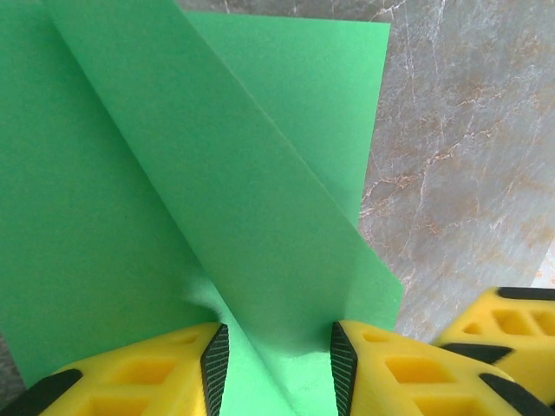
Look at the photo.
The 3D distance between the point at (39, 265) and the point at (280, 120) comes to 56 mm.
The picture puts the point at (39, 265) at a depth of 57 mm.
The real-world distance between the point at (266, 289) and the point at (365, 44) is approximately 67 mm.
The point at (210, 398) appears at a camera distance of 82 mm.
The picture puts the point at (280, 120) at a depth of 79 mm.
